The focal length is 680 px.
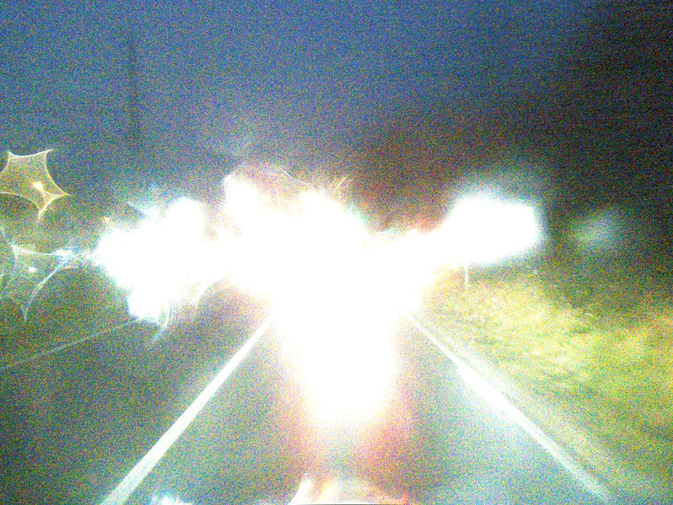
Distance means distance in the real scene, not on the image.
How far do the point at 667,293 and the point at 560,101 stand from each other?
8.03 meters

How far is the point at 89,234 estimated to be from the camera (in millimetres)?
61917

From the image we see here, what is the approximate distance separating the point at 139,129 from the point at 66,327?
74.7ft

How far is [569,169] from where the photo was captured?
16939 millimetres

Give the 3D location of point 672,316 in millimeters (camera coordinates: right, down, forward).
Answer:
(4152, 752, 8315)

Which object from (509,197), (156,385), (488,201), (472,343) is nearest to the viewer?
(156,385)

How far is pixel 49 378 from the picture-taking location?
837cm

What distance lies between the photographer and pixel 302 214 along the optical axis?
1390cm

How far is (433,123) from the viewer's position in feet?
56.9

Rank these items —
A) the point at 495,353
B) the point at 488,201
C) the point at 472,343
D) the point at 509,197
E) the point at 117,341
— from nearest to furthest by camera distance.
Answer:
the point at 495,353 → the point at 472,343 → the point at 117,341 → the point at 509,197 → the point at 488,201

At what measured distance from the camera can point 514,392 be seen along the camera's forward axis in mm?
7308

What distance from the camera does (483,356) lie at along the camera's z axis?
9.15 metres

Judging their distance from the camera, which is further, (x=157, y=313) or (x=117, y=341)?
(x=157, y=313)

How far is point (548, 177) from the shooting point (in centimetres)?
1721

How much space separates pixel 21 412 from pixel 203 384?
1.87m

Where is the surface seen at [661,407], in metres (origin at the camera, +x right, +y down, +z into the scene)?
(2.83, 1.28, 5.86)

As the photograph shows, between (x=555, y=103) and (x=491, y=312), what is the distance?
20.0ft

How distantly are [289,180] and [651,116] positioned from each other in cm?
908

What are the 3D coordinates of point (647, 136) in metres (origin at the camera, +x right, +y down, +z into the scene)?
(7.36, -2.61, 15.93)

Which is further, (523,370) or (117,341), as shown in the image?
(117,341)

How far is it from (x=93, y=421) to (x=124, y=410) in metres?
0.36

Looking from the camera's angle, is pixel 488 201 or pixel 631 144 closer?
pixel 631 144

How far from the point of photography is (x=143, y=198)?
33956 mm
